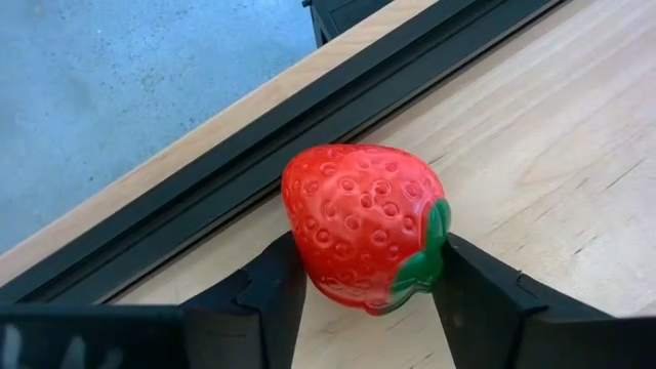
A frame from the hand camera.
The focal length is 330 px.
Q: Tell me the width of the strawberry in the real world.
A: approx. 4.0 cm
Q: Give me the depth of the strawberry.
A: approx. 7.8 cm
